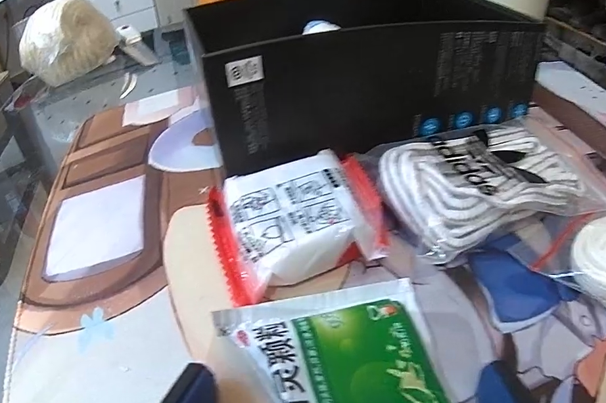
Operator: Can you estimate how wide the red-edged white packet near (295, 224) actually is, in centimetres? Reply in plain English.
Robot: Just about 6.5 cm.
